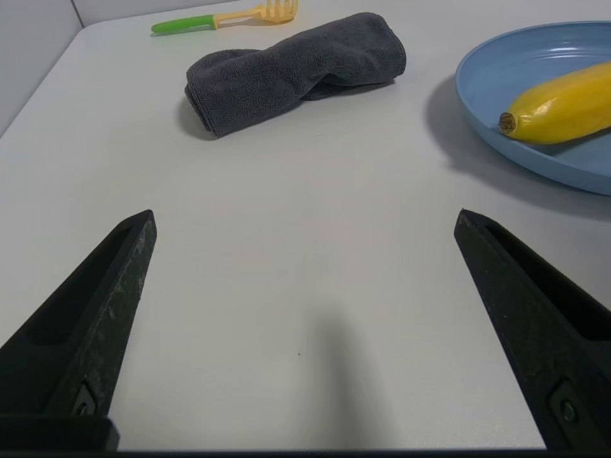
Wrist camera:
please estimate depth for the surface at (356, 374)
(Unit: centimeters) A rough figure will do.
Close to 17 centimeters.
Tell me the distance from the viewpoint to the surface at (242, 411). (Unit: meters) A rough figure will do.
The depth is 0.17 meters.
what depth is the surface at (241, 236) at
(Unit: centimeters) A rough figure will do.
Roughly 23 centimeters from the viewpoint.
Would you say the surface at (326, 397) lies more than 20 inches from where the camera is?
no
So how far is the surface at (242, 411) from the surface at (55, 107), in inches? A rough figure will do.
Looks like 14 inches.
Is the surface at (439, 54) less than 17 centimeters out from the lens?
no
